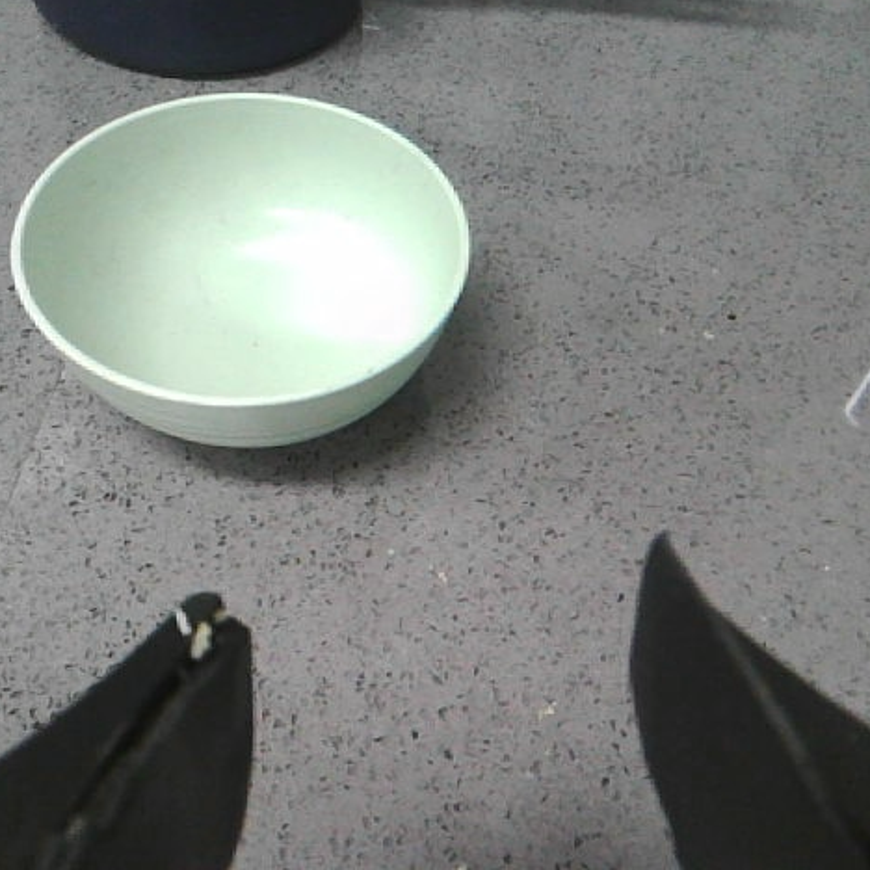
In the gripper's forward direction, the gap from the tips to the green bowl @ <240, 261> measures 23.5 cm.
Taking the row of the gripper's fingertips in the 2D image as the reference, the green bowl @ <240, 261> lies above it.
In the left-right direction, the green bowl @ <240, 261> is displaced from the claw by 7.0 cm to the left.
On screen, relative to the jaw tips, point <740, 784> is lower.
